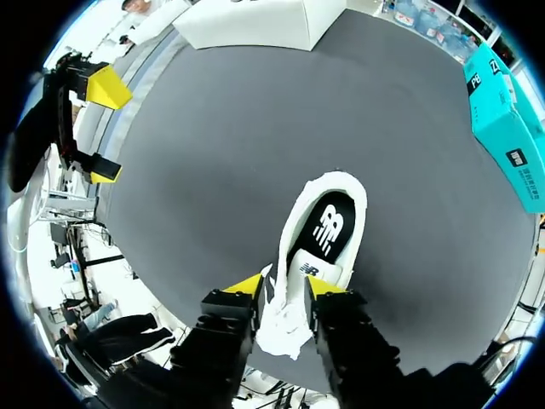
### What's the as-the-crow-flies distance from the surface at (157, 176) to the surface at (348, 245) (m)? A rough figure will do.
0.40

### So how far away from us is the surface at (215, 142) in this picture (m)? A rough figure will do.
0.30

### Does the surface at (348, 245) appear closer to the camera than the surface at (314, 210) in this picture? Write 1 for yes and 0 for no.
1

